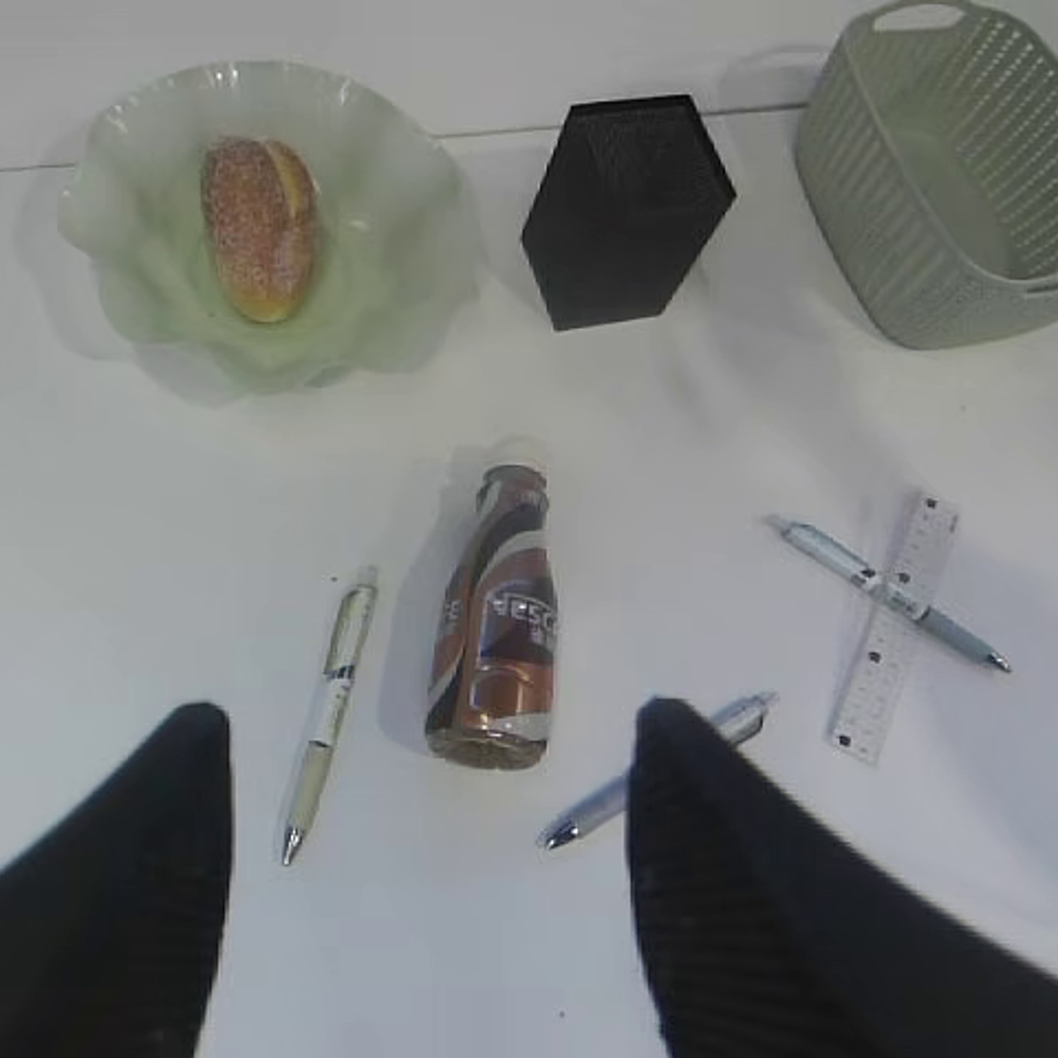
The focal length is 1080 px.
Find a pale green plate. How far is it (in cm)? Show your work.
Position in the image: (148, 245)
Edges: (87, 256), (467, 190)
Size in pixels = sqrt((467 - 87)^2 + (256 - 190)^2) = 386 px
Actual size: about 20.9 cm
Depth = focal length * actual size / size in pixels = 1080 * 20.9 / 386 = 58.5 cm
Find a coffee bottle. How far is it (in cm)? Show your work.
Position in the image: (503, 629)
Edges: (482, 767), (516, 464)
Size in pixels = sqrt((516 - 482)^2 + (767 - 464)^2) = 305 px
Actual size: about 15.0 cm
Depth = focal length * actual size / size in pixels = 1080 * 15.0 / 305 = 53.1 cm
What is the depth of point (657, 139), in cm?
58.4
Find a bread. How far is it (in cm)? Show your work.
Position in the image: (258, 197)
Edges: (260, 142), (260, 322)
Size in pixels = 322 - 142 = 180 px
Actual size: about 9.6 cm
Depth = focal length * actual size / size in pixels = 1080 * 9.6 / 180 = 57.6 cm
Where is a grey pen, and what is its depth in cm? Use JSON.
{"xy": [596, 810], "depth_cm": 51.7}
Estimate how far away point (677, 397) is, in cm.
63.5
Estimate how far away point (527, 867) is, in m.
0.507
